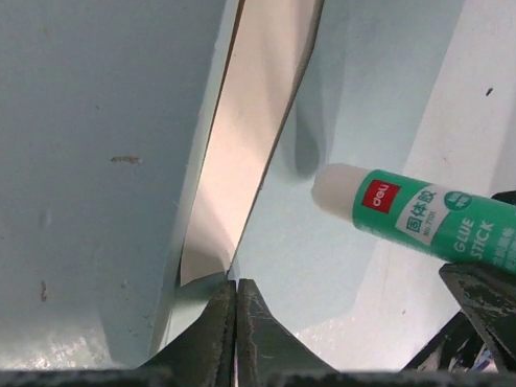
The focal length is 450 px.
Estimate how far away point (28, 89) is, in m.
0.088
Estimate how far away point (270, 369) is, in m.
0.077
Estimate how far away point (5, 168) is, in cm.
9.2
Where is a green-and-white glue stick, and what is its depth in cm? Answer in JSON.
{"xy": [454, 225], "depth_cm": 11.7}
